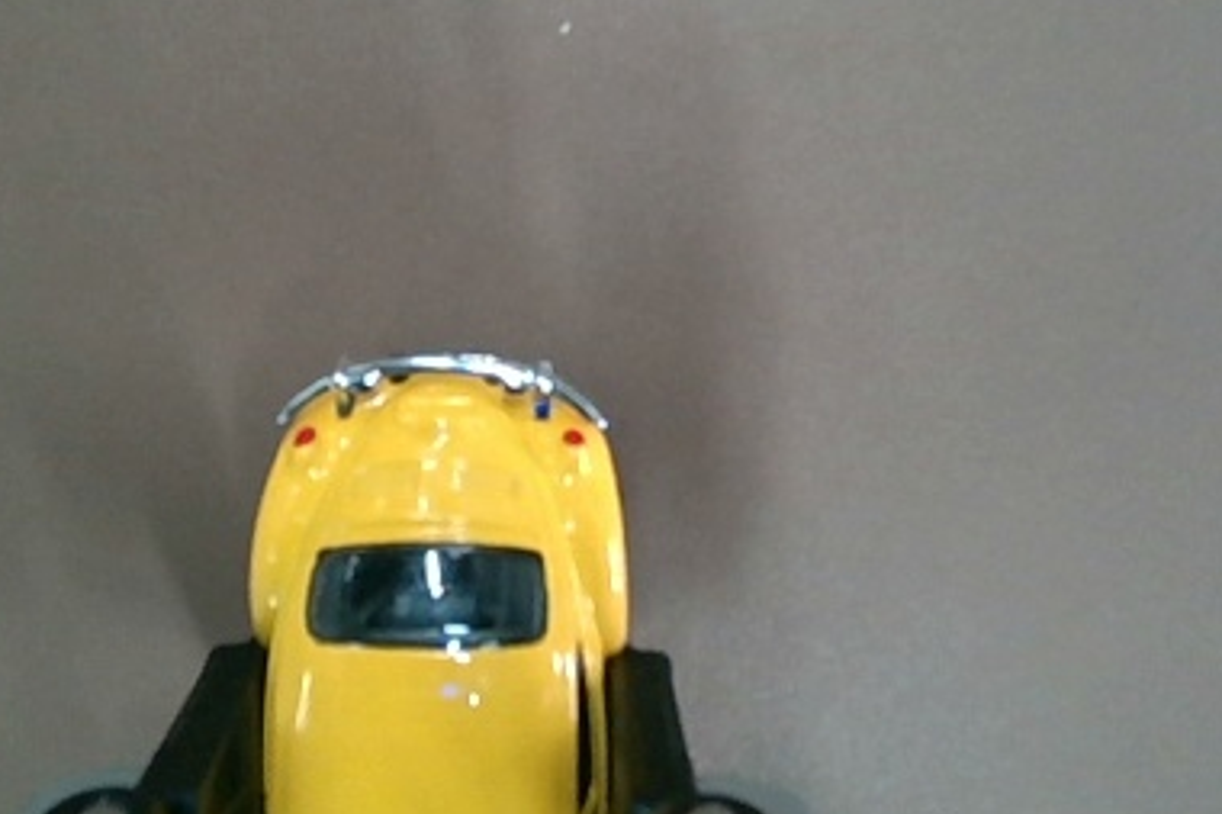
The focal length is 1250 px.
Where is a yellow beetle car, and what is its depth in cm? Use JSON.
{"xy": [438, 555], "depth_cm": 14.4}
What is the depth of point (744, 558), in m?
0.165
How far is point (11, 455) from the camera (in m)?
0.164
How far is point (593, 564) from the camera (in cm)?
15.4
